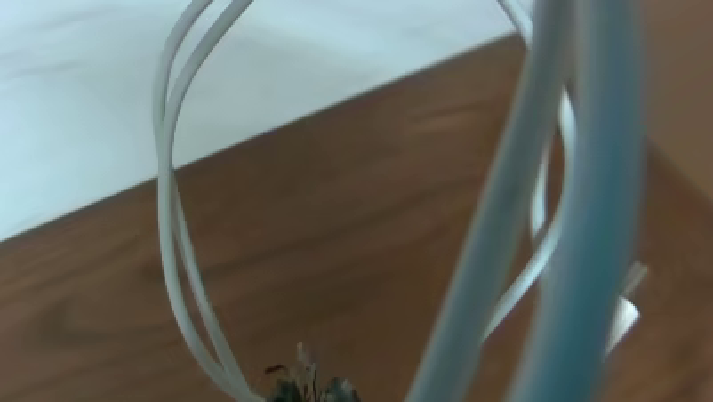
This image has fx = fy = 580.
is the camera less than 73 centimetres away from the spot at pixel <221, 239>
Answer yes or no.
Yes
